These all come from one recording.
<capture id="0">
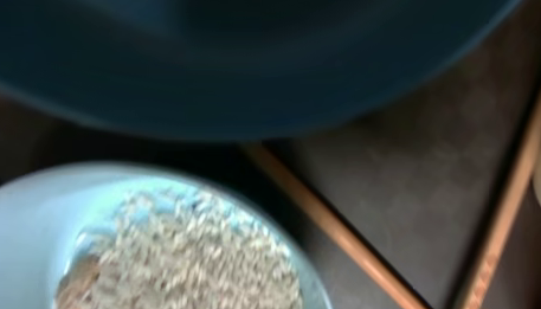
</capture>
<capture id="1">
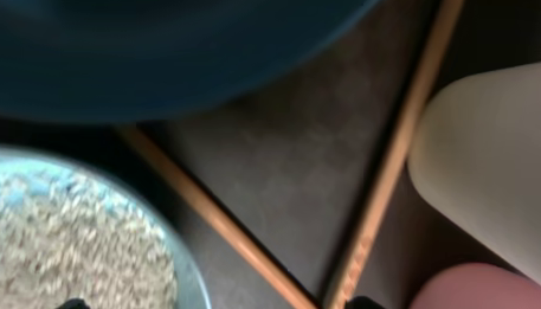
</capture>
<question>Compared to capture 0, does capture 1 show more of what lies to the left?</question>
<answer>No</answer>
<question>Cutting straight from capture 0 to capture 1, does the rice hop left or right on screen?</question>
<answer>Left</answer>
